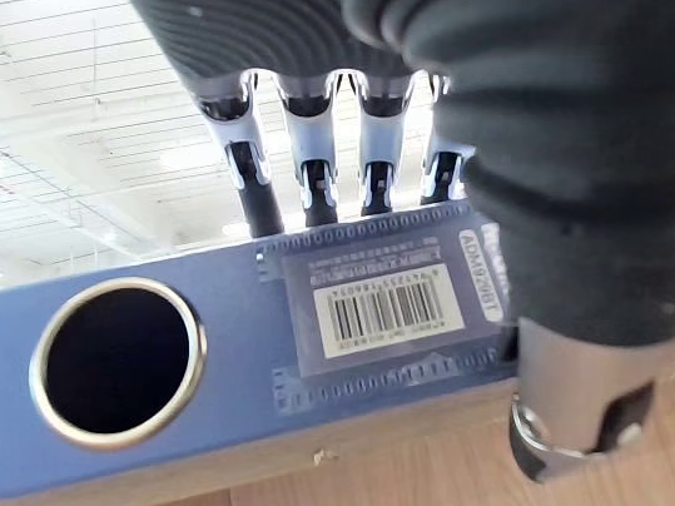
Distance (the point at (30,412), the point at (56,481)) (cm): 1.8
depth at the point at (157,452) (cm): 9.4
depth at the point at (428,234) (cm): 11.1
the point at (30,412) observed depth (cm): 9.6
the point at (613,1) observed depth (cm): 4.0
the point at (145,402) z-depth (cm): 11.1
